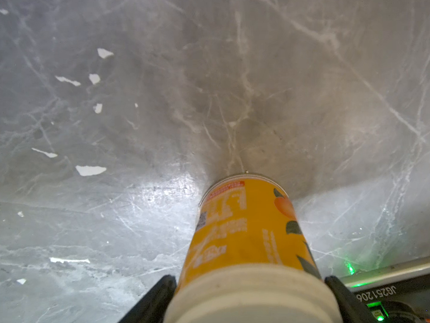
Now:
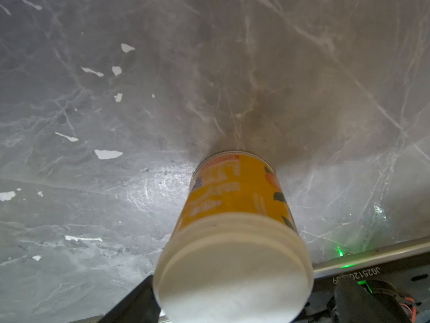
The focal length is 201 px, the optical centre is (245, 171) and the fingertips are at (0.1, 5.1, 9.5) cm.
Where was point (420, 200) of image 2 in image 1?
out of view
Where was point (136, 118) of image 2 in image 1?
[118, 130]
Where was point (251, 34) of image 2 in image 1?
[242, 32]
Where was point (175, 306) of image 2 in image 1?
out of view
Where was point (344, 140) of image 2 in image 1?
[353, 148]
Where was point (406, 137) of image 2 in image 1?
[423, 143]
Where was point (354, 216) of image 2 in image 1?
[365, 230]
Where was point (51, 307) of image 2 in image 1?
out of view
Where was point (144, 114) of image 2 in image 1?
[127, 125]
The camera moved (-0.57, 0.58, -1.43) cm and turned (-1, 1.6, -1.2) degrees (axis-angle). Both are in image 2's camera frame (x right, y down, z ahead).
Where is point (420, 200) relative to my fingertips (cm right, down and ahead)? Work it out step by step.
Same point in image 1: out of view, so can't triangulate
Estimated depth ≈ 16.8 cm
Right of the camera ≈ 14.7 cm
Down from the camera ≈ 2.2 cm
Offset = (right, down, depth) − fingertips = (14.7, 2.2, 16.8) − (0.1, 5.1, 9.5) = (14.6, -2.9, 7.3) cm
Between the fingers? no
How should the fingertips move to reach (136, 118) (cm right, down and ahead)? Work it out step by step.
Same point in image 1: (118, 130)
Lens distortion: small
Without the rotation = (118, 130) rotated by (1, -1.6, 1.2) degrees = (110, 123)
Parallax in x = 110 − 136 = -26 px
Pixels from centre = 110 − 245 = -135 px
Depth = (focal length × move right − pixels from centre × move ahead) ÷ parallax = (201 × (-0.57) − (-135) × (-1.43)) ÷ (-26) = (-114.57 − 193.05) ÷ (-26) = -307.62 ÷ (-26) = 11.8 cm
Right of the camera ≈ -6.4 cm
Down from the camera ≈ -2.9 cm
Offset = (right, down, depth) − fingertips = (-6.4, -2.9, 11.8) − (0.1, 5.1, 9.5) = (-6.5, -8.0, 2.3) cm
Between the fingers? no
